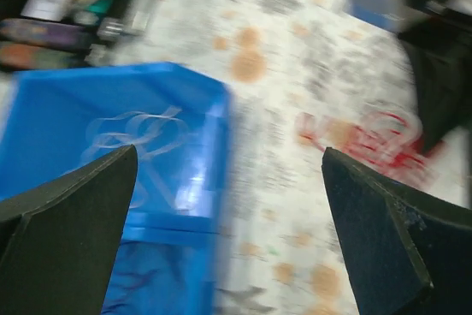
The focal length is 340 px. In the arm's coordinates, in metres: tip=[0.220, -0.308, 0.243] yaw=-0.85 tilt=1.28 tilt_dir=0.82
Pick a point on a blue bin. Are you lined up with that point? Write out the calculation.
Blue bin: at (65, 112)
Going straight down, the gripper lands at: (298, 211)
Error right in the picture ~ -0.277 m
Error up in the picture ~ 0.124 m
Picture right, in the arm's axes = (cos(yaw), sin(yaw)) = (cos(-0.85), sin(-0.85)) = (0.660, -0.751)
Picture up, in the arm's axes = (-sin(yaw), cos(yaw)) = (0.751, 0.660)
Move = error right * picture right + error up * picture up = -0.277 * (0.660, -0.751) + 0.124 * (0.751, 0.660) = (-0.090, 0.290) m
Goal = tip + move = (0.220, -0.308) + (-0.090, 0.290) = (0.130, -0.018) m
Distance to move = sqrt((-0.090)**2 + 0.290**2) = 0.304 m
Lined up (within 0.02 m)? 0.304 >= 0.02, so no
